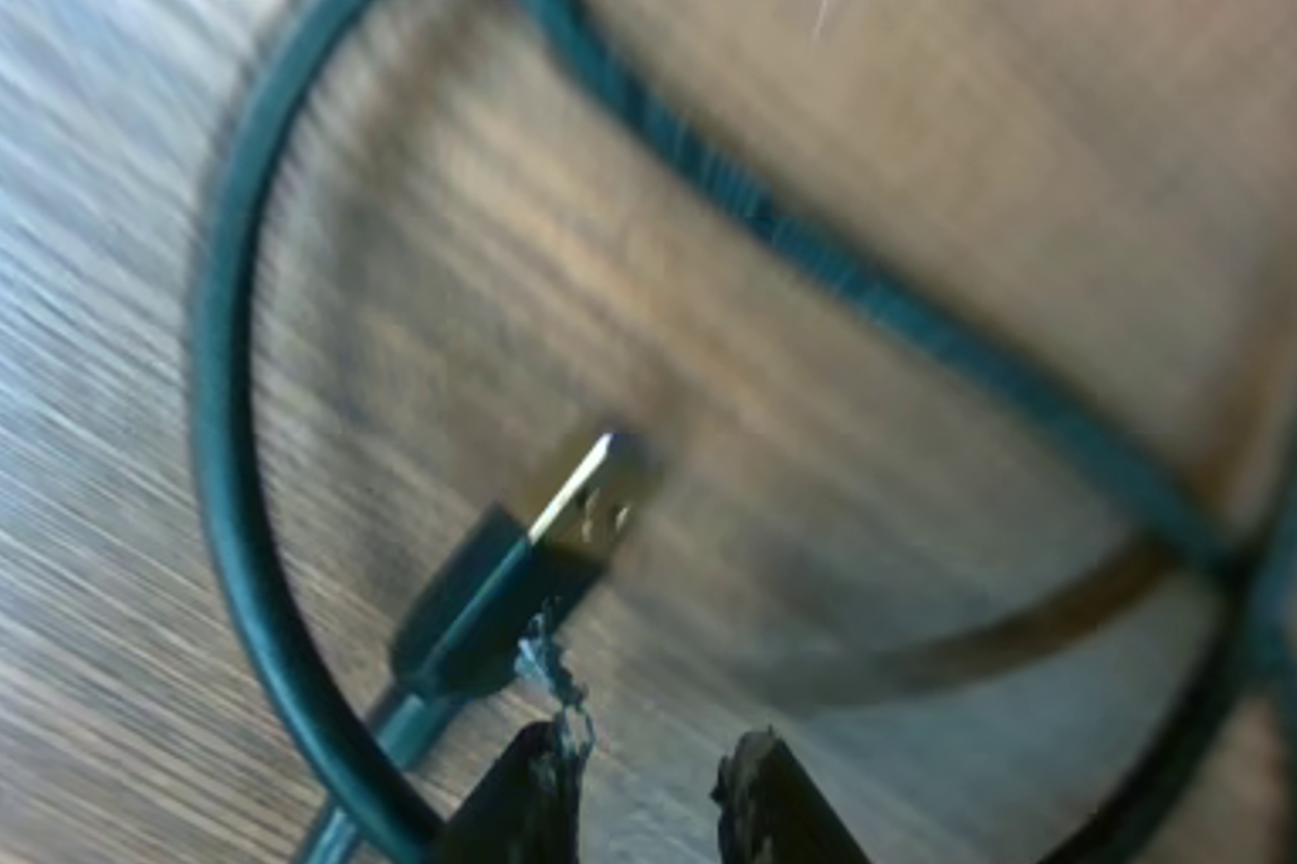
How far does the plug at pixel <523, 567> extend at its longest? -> The longest side of the plug at pixel <523, 567> is approximately 3.7 cm.
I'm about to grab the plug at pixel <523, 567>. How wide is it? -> The width across the plug at pixel <523, 567> works out to 1.3 cm.
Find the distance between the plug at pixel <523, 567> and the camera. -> In this image, the depth of the plug at pixel <523, 567> is roughly 11.6 cm.
